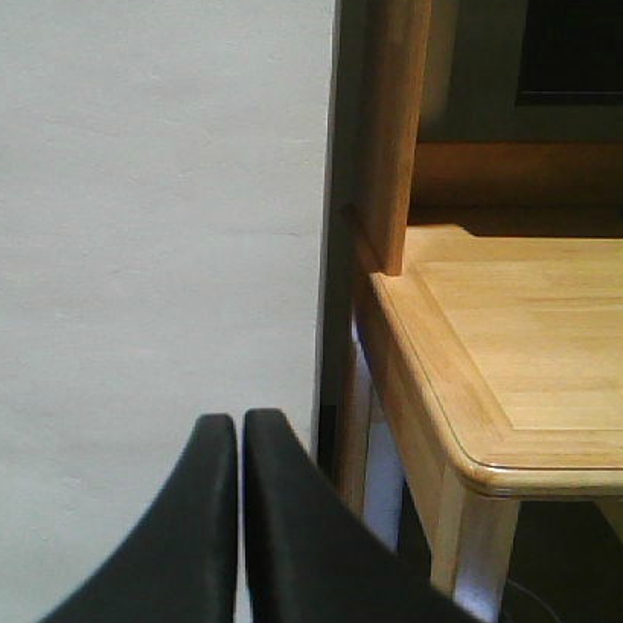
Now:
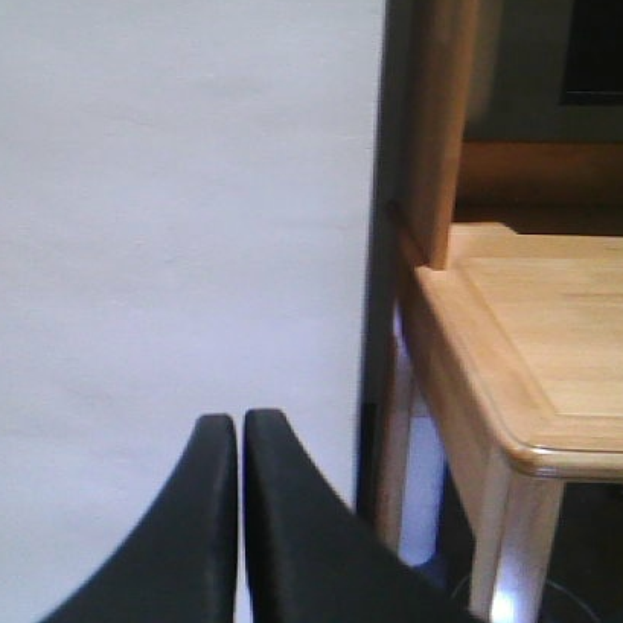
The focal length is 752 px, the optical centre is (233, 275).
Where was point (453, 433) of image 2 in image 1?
[408, 446]
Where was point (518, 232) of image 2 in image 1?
[474, 234]
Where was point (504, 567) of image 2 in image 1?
[461, 588]
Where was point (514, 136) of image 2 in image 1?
[469, 137]
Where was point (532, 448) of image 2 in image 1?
[486, 467]
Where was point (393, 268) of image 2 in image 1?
[350, 274]
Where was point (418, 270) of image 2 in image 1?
[373, 276]
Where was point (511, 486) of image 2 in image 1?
[466, 506]
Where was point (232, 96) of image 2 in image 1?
[177, 99]
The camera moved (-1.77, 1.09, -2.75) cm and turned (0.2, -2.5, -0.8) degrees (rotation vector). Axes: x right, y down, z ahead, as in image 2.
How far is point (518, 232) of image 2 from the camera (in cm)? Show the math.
In image 1: (474, 234)
Lens distortion: small
With the camera's turn undone = (474, 234) rotated by (-0.2, 2.5, 0.8) degrees = (511, 240)
Disparity in y = 240 - 232 = 8 px, too small to triangulate
Depth by eye: about 87.4 cm
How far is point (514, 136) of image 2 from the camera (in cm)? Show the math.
In image 1: (469, 137)
Lens distortion: small
With the camera's turn undone = (469, 137) rotated by (-0.2, 2.5, 0.8) degrees = (507, 141)
Disparity in x = 507 - 514 = -7 px, too small to triangulate
Depth by eye: about 96.6 cm
